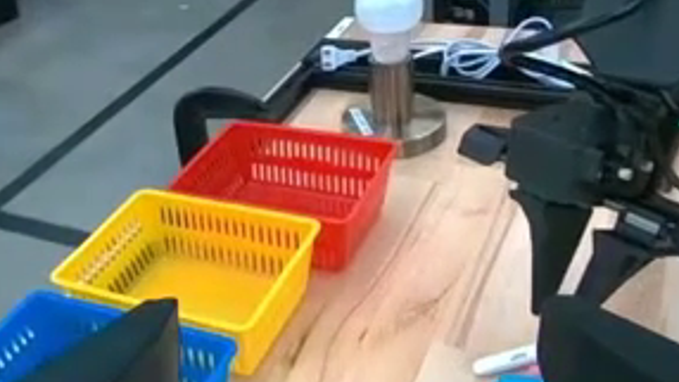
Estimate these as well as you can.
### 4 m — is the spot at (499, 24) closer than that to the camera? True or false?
True.

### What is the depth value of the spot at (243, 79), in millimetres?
Approx. 2833 mm.

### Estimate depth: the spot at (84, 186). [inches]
Approx. 90.8 in.

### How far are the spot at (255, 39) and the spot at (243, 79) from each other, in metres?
Approx. 0.353 m.

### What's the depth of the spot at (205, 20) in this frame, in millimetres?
Approx. 3343 mm.

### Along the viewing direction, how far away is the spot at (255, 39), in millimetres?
Approx. 3120 mm.

